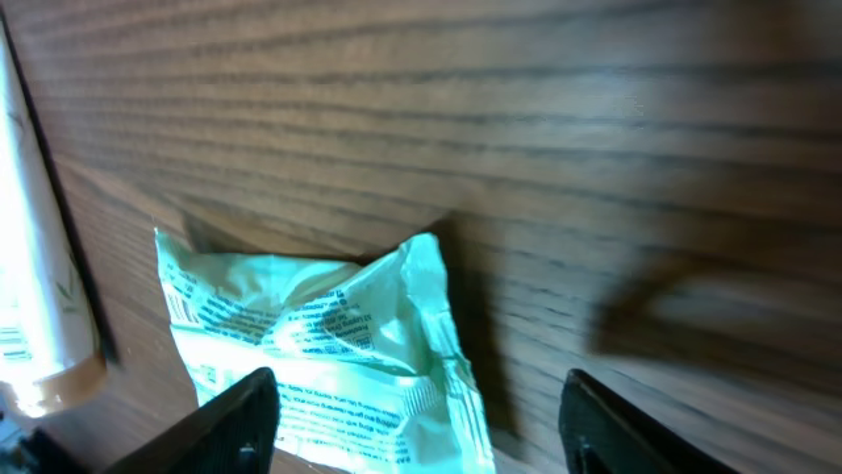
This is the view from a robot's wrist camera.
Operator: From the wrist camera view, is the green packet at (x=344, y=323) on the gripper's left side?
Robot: yes
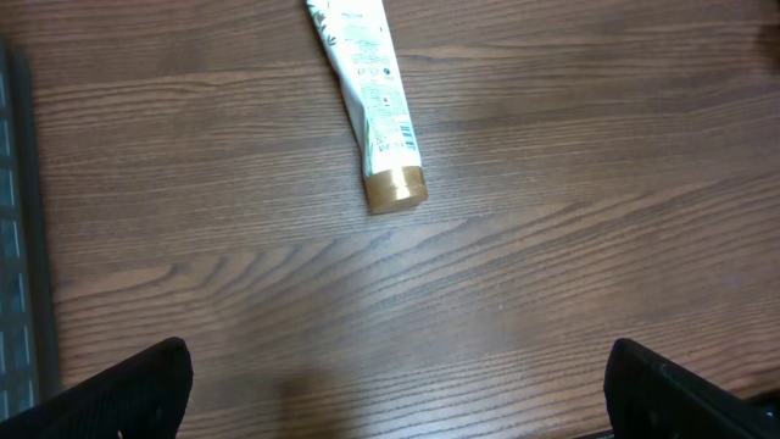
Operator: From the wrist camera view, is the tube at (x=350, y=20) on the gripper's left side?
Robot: yes
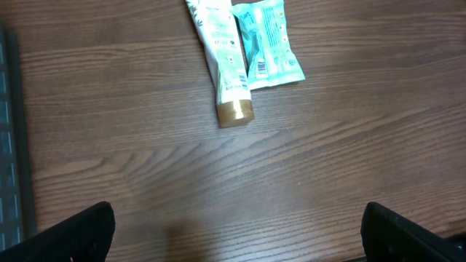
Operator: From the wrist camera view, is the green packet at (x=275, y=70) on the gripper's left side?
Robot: no
